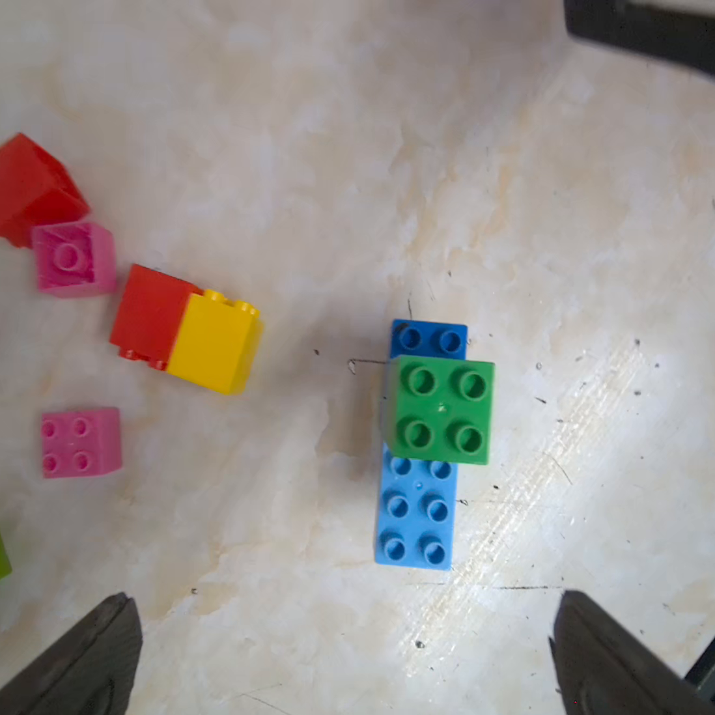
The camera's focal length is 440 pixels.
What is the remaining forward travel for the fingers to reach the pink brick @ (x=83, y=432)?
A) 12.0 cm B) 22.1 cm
A
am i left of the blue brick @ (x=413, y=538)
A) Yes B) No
A
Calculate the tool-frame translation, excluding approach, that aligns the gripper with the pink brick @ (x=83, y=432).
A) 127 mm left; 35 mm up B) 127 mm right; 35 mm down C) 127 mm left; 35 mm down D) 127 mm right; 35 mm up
C
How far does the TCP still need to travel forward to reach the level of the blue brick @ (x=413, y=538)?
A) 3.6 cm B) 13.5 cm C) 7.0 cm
C
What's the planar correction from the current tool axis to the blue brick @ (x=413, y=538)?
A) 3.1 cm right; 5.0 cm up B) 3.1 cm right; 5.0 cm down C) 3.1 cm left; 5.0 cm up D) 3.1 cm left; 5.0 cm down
B
